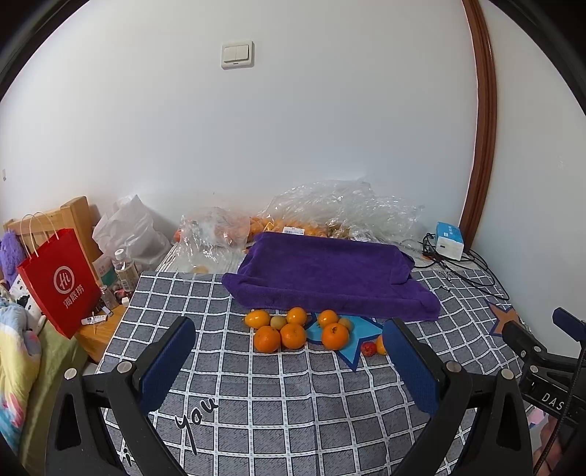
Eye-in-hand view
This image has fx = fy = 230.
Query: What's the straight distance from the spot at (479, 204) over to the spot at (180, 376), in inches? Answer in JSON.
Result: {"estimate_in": 37.1}
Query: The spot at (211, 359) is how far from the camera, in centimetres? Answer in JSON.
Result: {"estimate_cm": 29.0}
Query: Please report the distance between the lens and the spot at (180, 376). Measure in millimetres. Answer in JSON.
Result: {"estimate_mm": 256}
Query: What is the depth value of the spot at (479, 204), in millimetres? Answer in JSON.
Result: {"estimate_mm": 567}
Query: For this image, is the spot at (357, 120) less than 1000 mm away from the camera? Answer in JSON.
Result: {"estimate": true}
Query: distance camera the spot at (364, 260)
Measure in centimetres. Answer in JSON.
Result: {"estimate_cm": 51.8}
